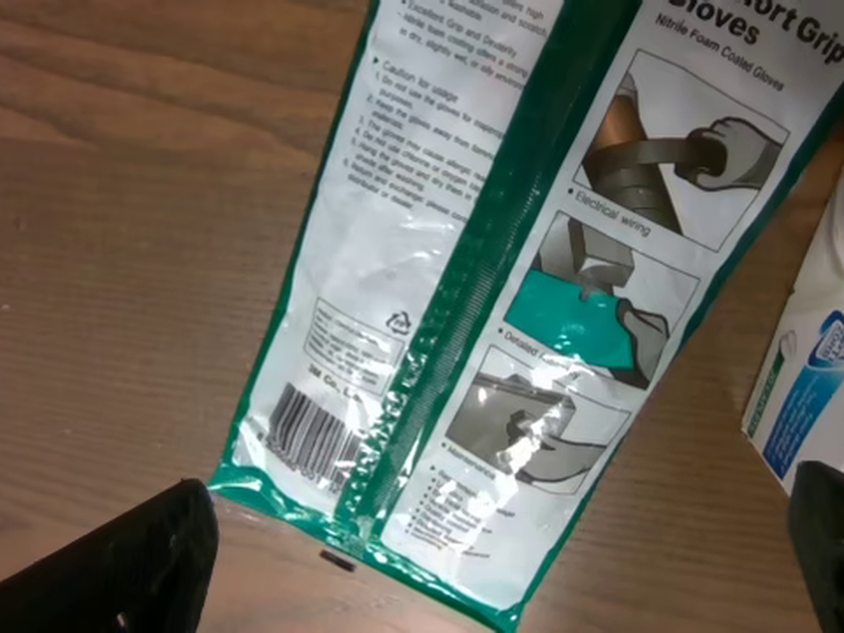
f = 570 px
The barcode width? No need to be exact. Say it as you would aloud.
Four centimetres.
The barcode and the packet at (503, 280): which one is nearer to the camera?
The packet.
